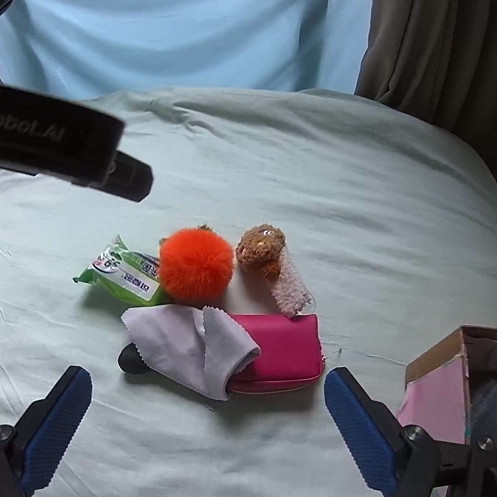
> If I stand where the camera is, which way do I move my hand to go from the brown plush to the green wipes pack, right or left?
left
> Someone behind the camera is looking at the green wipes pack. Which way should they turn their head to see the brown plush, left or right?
right
